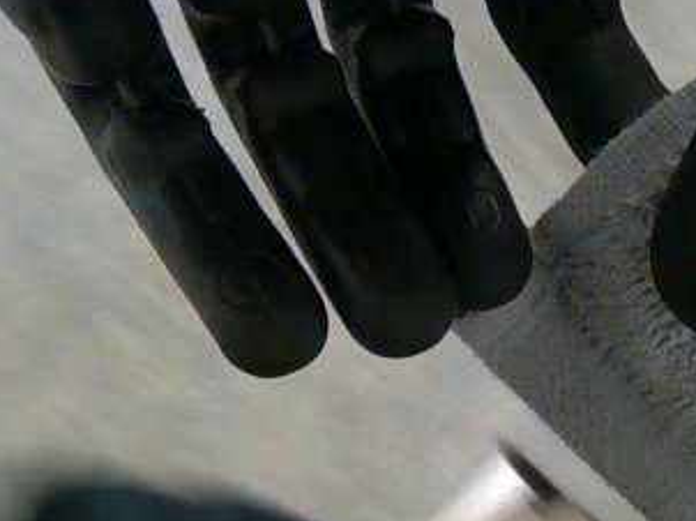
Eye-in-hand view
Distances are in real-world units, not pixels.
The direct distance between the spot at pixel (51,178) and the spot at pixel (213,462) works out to 18.9 cm.
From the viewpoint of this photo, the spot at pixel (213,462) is 56.8 cm away.
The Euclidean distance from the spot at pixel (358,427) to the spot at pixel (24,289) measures 21.1 cm.
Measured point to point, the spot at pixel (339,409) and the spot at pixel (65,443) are 16.2 cm apart.
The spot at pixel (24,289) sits 55.4 cm from the camera.
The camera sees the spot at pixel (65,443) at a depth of 55.5 cm.
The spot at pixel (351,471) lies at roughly 58.1 cm from the camera.
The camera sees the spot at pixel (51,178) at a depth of 55.7 cm.
